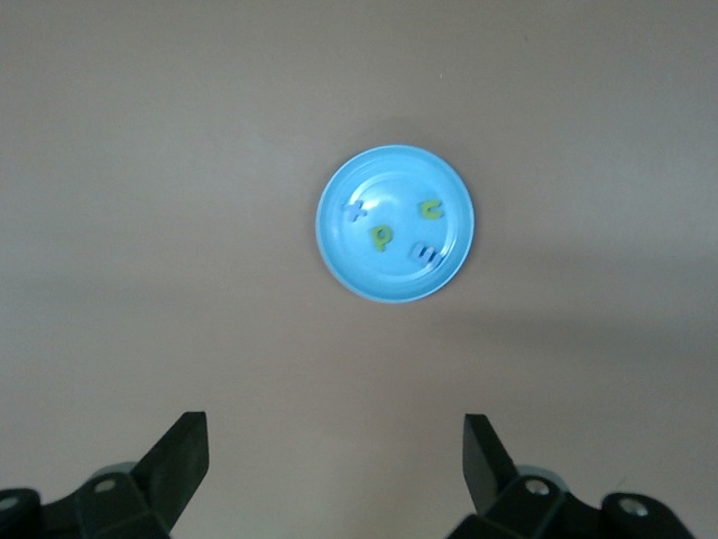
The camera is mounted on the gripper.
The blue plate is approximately 19.9 centimetres in width.
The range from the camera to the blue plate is 57.1 centimetres.
